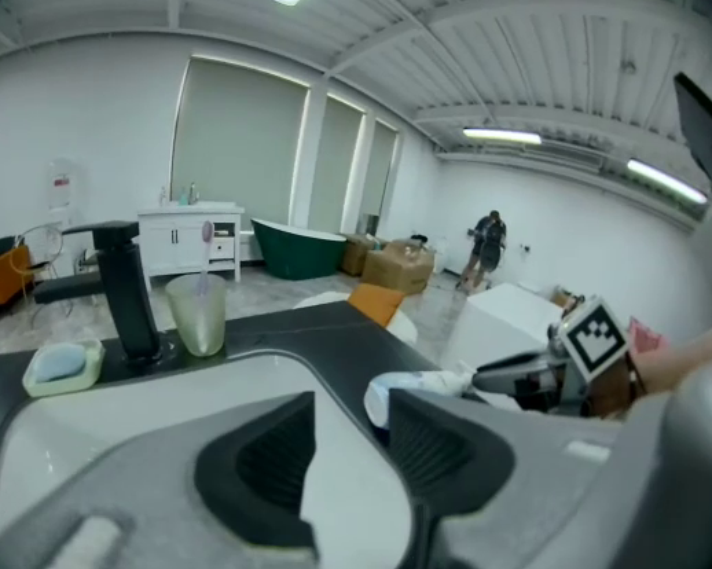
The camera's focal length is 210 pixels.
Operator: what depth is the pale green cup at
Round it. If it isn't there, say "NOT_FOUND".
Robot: Roughly 0.2 meters.
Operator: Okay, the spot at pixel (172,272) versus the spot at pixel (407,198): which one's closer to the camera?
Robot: The spot at pixel (172,272).
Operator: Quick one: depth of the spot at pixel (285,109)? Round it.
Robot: Roughly 2.0 meters.
